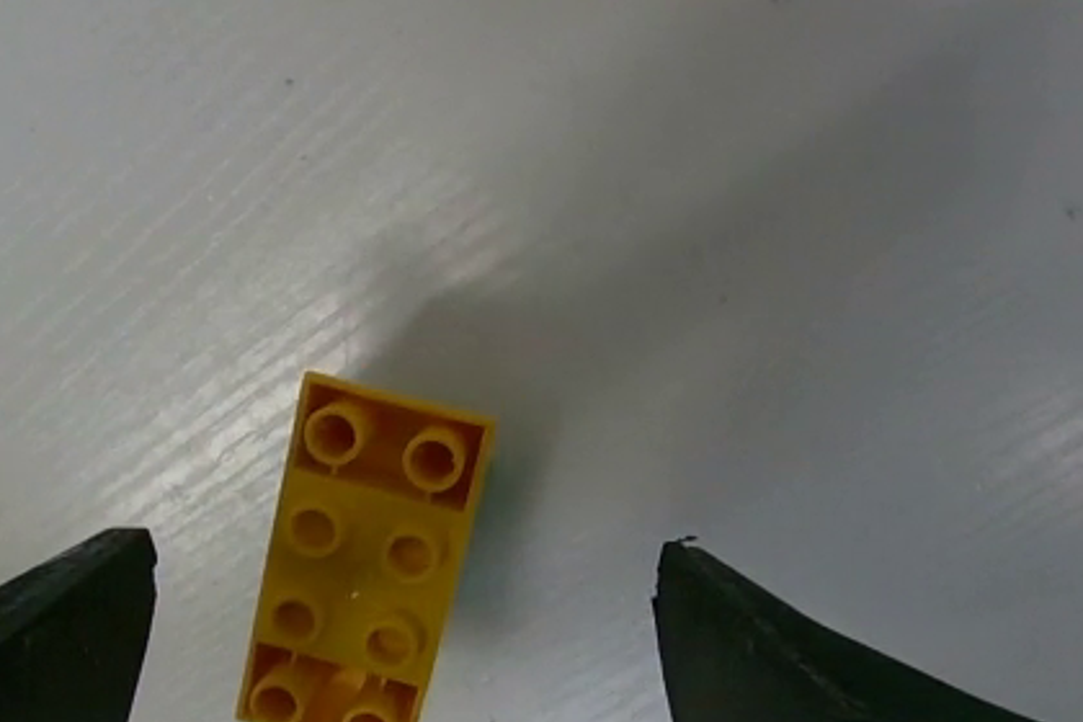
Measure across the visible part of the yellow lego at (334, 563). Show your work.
True span ≈ 3.1 cm
Edges: (269, 547), (453, 595)
Apparent span = √((453 - 269)² + (595 - 547)²) = 190 px
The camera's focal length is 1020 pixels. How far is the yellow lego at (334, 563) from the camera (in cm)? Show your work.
Depth = focal length × true span / apparent span = 1020 × 3.1 / 190 = 16.6 cm
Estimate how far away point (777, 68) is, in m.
0.17
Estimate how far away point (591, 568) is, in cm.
20.0
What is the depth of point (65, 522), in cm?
21.5
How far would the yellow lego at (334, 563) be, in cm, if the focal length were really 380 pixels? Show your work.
Depth = focal length × true span / apparent span = 380 × 3.1 / 190 = 6.2 cm
